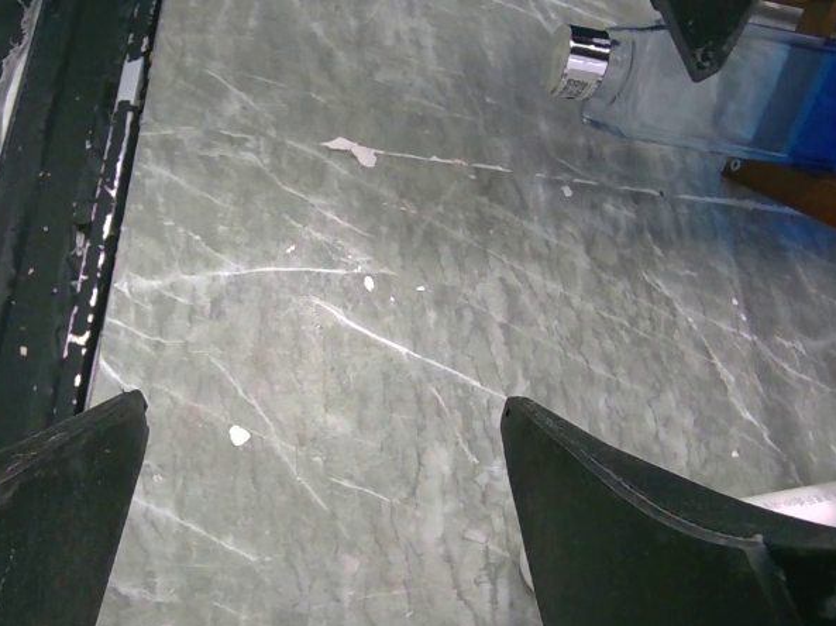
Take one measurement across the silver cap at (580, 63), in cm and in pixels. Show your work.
True size ≈ 2.7 cm
Edges: (551, 58), (605, 68)
Size in the image = √((605 - 551)² + (68 - 58)²) = 55 px
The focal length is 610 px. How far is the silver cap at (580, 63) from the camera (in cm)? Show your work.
Distance from the camera = focal length × true size / size in the image = 610 × 2.7 / 55 = 29.9 cm
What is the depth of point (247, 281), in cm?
32.3
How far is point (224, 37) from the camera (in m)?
0.367
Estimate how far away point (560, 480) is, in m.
0.108
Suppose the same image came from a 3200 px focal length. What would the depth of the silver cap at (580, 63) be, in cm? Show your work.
Distance from the camera = focal length × true size / size in the image = 3200 × 2.7 / 55 = 157.1 cm
